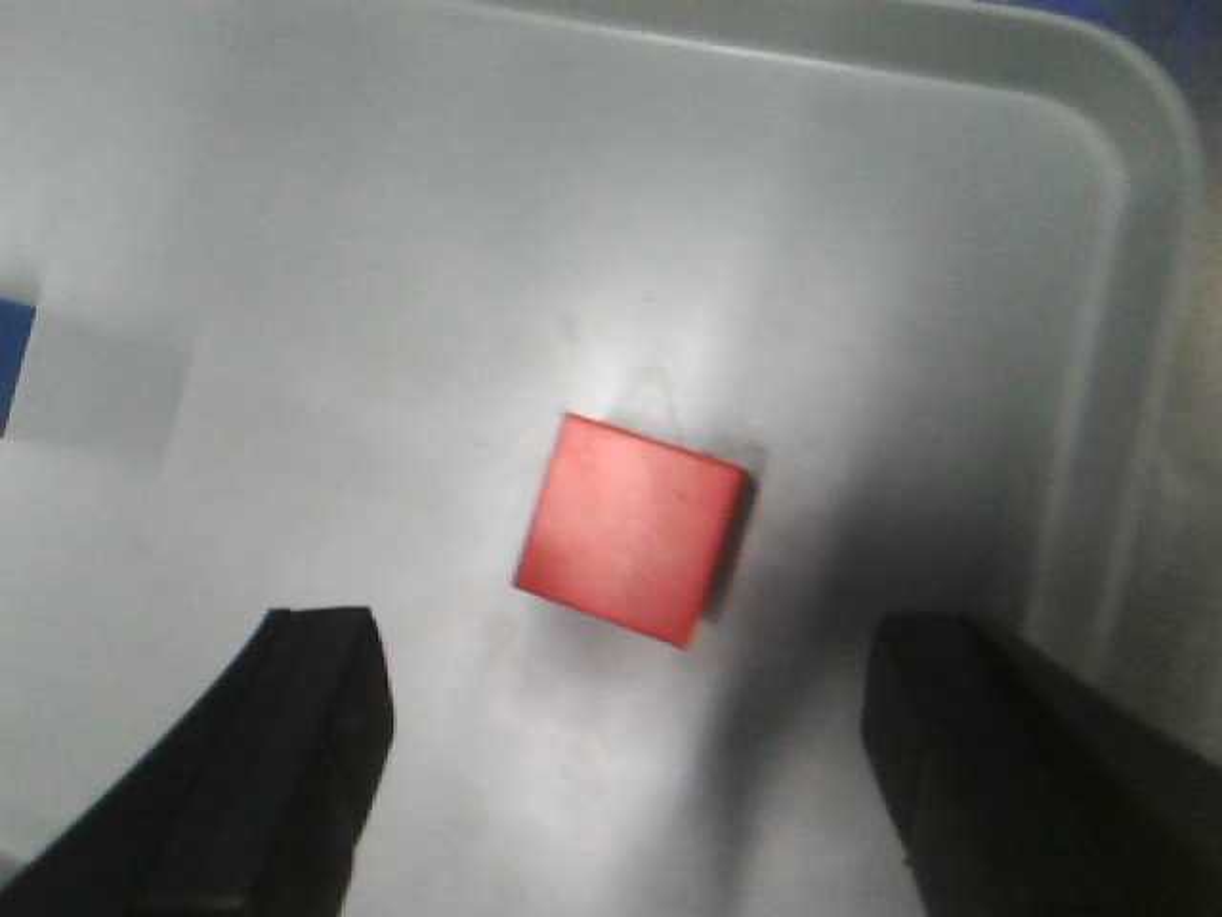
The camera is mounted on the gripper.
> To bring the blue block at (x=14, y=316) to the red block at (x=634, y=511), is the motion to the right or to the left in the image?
Right.
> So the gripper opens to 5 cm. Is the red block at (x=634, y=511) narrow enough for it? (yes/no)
Yes.
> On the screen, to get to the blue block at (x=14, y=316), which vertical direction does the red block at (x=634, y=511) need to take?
Up.
